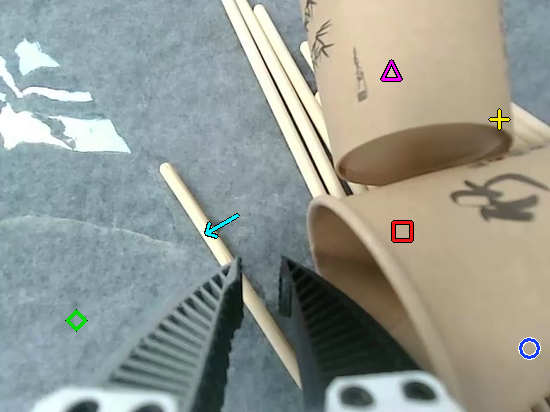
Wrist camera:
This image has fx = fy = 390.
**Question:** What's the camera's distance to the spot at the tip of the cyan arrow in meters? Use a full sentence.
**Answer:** Relative to the camera, the spot at the tip of the cyan arrow sits at a depth of 0.151 m.

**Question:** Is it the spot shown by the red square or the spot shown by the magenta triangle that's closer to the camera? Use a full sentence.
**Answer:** Of the spot shown by the red square and the spot shown by the magenta triangle, the lower depth value goes to the spot shown by the red square.

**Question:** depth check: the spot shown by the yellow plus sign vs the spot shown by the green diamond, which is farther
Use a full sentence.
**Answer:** Between the spot shown by the green diamond and the spot shown by the yellow plus sign, the one that lies farther from the camera is the spot shown by the green diamond.

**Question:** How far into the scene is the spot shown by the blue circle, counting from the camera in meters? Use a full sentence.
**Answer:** The distance between the lens and the spot shown by the blue circle is 0.072 m.

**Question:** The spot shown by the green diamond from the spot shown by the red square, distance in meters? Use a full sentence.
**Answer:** From the spot shown by the green diamond to the spot shown by the red square it is 0.127 m.

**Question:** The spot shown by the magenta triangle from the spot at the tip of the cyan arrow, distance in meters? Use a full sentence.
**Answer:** The direct distance between the spot shown by the magenta triangle and the spot at the tip of the cyan arrow works out to 0.088 m.

